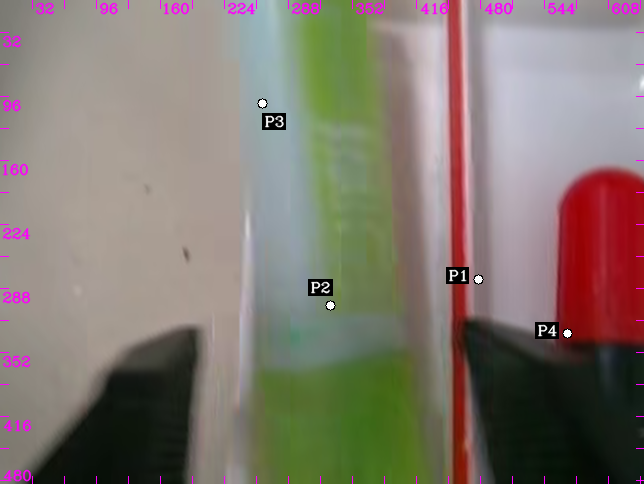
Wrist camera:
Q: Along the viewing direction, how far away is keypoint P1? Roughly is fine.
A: 13 centimetres
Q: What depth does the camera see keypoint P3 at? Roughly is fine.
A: 12 centimetres
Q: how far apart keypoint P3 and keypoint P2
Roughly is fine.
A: 4 centimetres
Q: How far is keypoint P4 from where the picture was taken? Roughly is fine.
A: 12 centimetres
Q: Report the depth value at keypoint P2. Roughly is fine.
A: 10 centimetres
